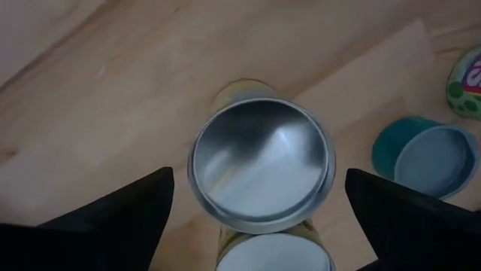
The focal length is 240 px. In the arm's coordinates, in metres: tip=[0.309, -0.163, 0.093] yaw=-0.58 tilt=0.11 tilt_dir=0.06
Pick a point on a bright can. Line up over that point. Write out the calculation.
Bright can: pixel (261, 153)
Going straight down, the gripper lands at: (261, 171)
Gap right in the picture ~ 0.000 m
Gap up in the picture ~ 0.009 m
Picture right, in the arm's axes = (cos(yaw), sin(yaw)) = (cos(-0.58), sin(-0.58)) = (0.836, -0.548)
Picture up, in the arm's axes = (-sin(yaw), cos(yaw)) = (0.548, 0.836)
Move = gap right * picture right + gap up * picture up = 0.000 * (0.836, -0.548) + 0.009 * (0.548, 0.836) = (0.005, 0.008) m
Goal = tip + move = (0.309, -0.163) + (0.005, 0.008) = (0.314, -0.155) m
Distance to move = sqrt(0.005**2 + 0.008**2) = 0.009 m
Lined up before the move (within 0.02 m)? 0.009 < 0.02, so yes
